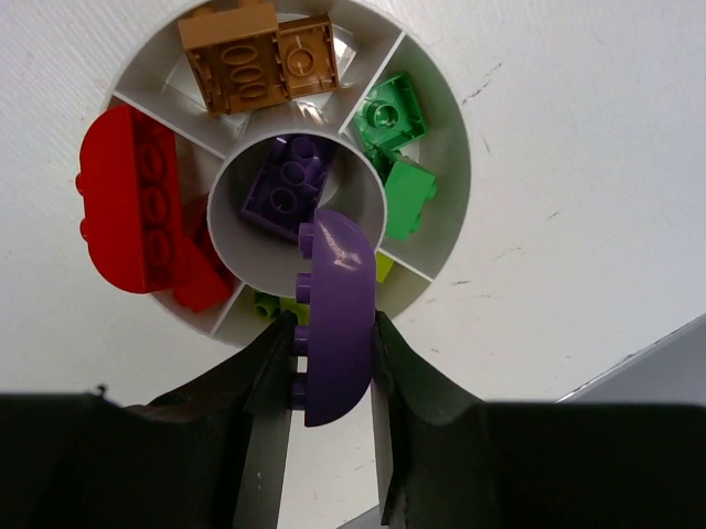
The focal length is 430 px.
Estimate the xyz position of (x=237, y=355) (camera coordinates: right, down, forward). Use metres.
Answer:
(-0.027, 0.020, 0.100)

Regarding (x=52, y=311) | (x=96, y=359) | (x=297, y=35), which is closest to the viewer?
(x=297, y=35)

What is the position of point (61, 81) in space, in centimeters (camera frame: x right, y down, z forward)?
(-15.1, -9.8, 22.0)

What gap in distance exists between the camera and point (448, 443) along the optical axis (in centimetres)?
4.3

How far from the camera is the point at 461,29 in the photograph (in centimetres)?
24.1

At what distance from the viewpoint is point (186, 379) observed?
1.024 feet

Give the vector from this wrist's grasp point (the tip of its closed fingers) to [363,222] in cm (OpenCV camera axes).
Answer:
(1.0, -3.6, 2.1)

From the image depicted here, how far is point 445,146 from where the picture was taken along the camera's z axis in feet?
0.623

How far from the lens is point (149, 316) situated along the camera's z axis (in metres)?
0.286

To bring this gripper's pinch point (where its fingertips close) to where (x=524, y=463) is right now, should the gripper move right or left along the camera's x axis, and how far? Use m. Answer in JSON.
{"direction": "right", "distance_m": 0.019}

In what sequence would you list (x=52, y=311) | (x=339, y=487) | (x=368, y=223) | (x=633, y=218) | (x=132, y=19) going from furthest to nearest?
(x=339, y=487) → (x=633, y=218) → (x=52, y=311) → (x=132, y=19) → (x=368, y=223)

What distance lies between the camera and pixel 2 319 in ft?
0.886

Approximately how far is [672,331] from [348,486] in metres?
0.321

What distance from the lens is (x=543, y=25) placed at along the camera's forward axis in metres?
0.248

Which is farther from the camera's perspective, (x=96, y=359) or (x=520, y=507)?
(x=96, y=359)

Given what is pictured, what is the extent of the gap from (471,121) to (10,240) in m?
0.284

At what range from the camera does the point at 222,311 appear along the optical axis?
190 millimetres

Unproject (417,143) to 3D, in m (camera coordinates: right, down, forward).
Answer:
(0.032, -0.064, 0.217)

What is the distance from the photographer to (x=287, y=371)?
0.372 feet

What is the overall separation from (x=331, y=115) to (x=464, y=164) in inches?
2.38

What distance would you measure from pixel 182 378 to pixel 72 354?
2.88 inches

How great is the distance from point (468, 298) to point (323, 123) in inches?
8.00

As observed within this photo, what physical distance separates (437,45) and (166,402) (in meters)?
0.241

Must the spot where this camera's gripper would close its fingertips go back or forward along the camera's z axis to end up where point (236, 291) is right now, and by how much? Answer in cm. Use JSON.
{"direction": "forward", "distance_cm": 3.6}

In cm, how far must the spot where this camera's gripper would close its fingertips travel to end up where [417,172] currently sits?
7.3

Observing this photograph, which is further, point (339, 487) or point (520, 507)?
point (339, 487)

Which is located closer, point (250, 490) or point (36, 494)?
point (36, 494)
